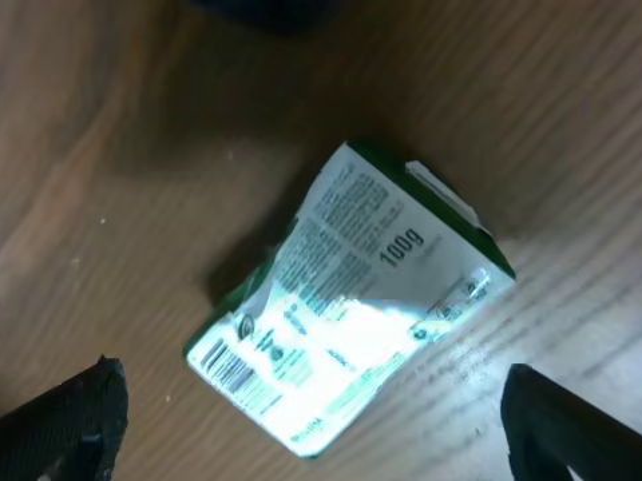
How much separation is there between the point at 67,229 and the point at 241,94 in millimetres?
87

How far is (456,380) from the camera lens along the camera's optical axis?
0.479 feet

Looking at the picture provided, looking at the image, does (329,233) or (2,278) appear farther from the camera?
(2,278)

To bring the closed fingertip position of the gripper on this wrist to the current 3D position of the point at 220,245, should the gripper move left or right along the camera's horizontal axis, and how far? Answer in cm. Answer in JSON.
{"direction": "left", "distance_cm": 3.3}

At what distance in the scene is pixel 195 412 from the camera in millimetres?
174

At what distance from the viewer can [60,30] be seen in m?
0.141

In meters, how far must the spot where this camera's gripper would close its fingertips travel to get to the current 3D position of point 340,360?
0.025

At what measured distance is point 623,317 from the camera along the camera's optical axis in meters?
0.129

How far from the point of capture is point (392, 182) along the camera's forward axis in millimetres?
105

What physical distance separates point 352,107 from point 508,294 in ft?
0.244

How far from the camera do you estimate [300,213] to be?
0.114 m

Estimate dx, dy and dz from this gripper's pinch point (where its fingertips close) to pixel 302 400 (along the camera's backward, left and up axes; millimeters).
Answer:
(-31, 4, -12)

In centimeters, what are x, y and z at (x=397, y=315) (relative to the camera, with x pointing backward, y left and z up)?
(-11.1, -2.0, -1.9)

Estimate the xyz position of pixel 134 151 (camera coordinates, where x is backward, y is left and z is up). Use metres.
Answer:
(-0.147, 0.064, 0.031)

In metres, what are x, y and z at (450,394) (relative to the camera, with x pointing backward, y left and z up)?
(-0.148, -0.044, -0.053)

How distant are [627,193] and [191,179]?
0.429ft

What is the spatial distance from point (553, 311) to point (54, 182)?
17.6cm

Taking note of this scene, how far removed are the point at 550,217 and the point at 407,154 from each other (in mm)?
45

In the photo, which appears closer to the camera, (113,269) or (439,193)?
(439,193)

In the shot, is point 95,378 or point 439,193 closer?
point 95,378

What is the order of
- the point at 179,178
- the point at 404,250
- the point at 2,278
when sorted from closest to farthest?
the point at 404,250 < the point at 179,178 < the point at 2,278

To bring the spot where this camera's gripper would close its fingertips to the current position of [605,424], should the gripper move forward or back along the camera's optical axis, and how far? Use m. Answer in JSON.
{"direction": "back", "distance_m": 0.027}

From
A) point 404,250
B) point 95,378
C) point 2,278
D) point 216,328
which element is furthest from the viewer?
point 2,278

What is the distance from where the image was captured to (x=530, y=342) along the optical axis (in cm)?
13.7

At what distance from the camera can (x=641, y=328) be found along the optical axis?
12.9cm

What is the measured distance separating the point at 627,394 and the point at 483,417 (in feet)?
0.144

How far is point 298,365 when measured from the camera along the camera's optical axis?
121 mm
